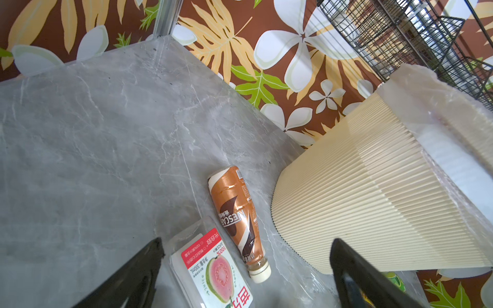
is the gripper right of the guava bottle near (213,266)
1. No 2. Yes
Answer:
2
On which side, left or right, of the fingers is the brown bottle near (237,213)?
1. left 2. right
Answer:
1
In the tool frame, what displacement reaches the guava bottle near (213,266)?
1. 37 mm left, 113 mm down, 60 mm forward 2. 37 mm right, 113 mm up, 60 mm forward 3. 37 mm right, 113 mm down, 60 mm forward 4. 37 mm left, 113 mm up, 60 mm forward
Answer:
1
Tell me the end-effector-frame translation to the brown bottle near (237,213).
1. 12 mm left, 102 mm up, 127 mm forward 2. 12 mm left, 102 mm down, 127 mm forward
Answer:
2
